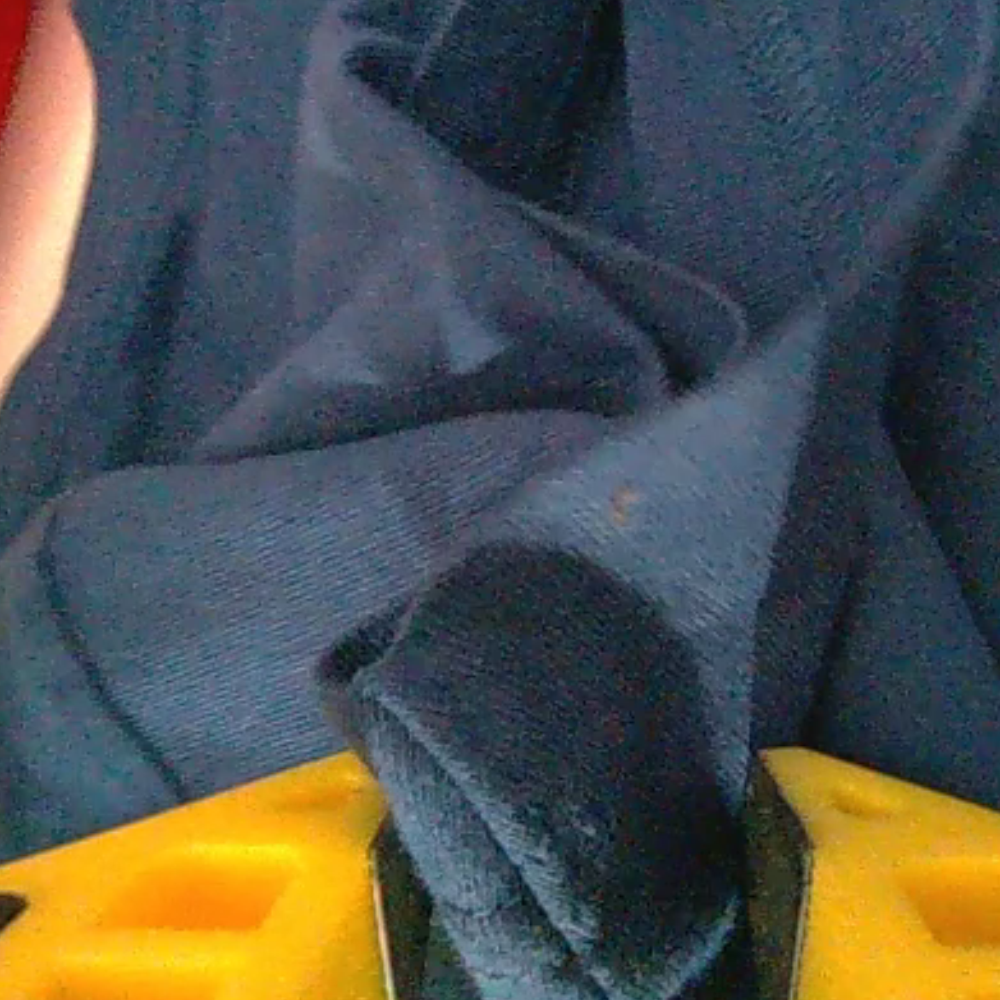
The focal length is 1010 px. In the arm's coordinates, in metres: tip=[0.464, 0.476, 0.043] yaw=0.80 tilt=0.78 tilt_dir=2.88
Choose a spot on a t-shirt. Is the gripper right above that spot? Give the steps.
T-shirt: pixel (558, 768)
Where the gripper would land: (592, 794)
Offset right in the picture ~ 0.008 m, after correcting for the viewing angle (in raw pixels, the point is left of the landing spot)
Offset up in the picture ~ 0.005 m
Picture right, in the arm's axes = (cos(yaw), sin(yaw)) = (cos(0.80), sin(0.80)) = (0.697, 0.717)
Picture up, in the arm's axes = (-sin(yaw), cos(yaw)) = (-0.717, 0.697)
Move = offset right * picture right + offset up * picture up = 0.008 * (0.697, 0.717) + 0.005 * (-0.717, 0.697) = (0.002, 0.009) m
Goal = tip + move = (0.464, 0.476) + (0.002, 0.009) = (0.466, 0.485) m
Length of the move = sqrt(0.002**2 + 0.009**2) = 0.009 m
Lined up (within 0.02 m)? 0.009 < 0.02, so yes
